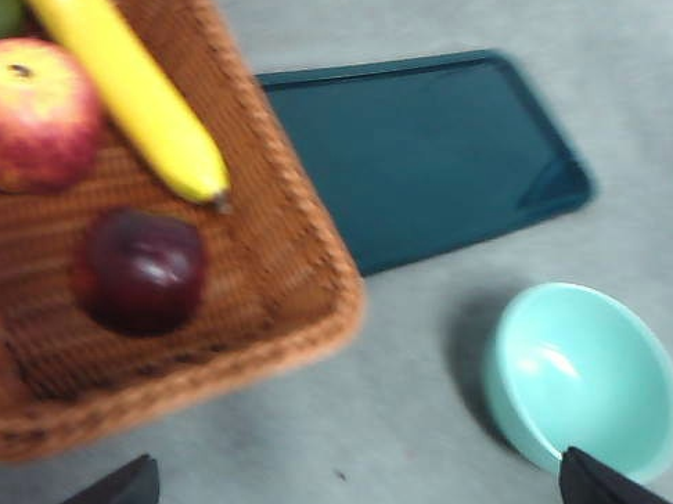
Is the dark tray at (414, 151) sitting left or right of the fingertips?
right
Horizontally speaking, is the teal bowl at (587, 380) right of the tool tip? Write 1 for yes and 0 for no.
1
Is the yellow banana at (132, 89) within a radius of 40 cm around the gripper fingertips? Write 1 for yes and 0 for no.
1
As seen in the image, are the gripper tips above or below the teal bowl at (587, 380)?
below
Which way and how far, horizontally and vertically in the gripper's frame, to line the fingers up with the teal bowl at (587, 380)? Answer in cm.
15.2 cm to the right; 11.8 cm down
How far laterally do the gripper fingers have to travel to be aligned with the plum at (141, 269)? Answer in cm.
9.8 cm to the left
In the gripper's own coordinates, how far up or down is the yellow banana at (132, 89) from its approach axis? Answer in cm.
6.7 cm up
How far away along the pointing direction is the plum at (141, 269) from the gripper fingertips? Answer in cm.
16.3 cm
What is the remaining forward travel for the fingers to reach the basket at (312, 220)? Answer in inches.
8.8 in
